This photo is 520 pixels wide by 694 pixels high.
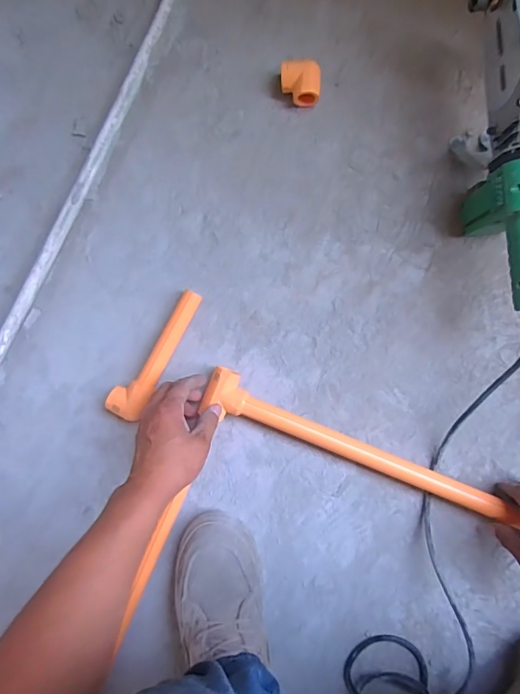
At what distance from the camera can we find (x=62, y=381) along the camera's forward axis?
596 millimetres

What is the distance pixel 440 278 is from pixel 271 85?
33.6 cm

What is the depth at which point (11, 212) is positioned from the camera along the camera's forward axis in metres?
0.599

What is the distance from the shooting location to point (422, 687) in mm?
543

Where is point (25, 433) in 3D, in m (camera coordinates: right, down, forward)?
(-0.325, 0.120, 0.595)

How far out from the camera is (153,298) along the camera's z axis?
589mm

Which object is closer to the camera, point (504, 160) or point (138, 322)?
point (504, 160)

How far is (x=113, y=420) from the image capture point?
582 mm

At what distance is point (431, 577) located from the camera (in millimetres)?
551

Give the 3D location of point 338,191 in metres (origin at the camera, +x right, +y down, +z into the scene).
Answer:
(0.103, -0.203, 0.561)

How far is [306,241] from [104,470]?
1.364 feet

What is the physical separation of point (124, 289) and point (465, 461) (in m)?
0.504

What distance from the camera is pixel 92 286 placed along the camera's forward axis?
591 millimetres

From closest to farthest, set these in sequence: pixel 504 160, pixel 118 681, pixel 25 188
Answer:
pixel 504 160 → pixel 118 681 → pixel 25 188

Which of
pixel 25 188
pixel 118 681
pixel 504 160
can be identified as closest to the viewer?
pixel 504 160

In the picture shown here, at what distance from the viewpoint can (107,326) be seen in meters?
0.590

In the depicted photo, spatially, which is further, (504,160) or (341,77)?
(341,77)

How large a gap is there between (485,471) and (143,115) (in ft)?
2.124

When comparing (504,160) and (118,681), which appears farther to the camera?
(118,681)

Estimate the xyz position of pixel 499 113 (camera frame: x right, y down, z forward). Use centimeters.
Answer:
(26.0, -25.5, 46.8)

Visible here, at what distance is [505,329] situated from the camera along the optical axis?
0.543 metres

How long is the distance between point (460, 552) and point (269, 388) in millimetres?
321

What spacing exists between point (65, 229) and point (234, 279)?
241 millimetres
